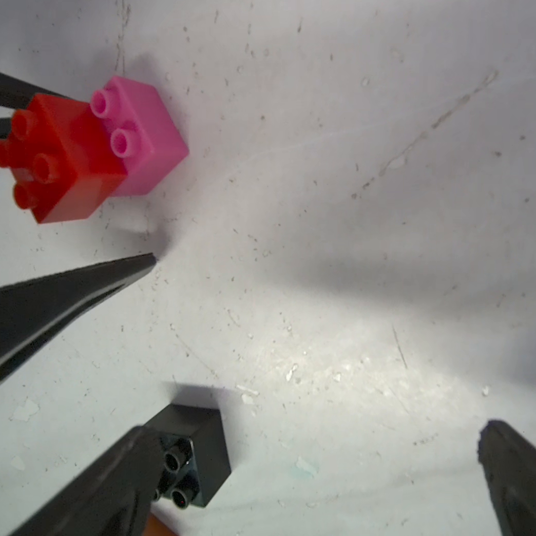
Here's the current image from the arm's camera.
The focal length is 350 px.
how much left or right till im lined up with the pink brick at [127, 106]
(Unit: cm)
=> left: 7.0
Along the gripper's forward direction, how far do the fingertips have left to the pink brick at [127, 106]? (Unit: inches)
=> 2.8
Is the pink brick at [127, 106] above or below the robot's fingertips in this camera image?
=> above
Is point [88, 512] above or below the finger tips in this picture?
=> below
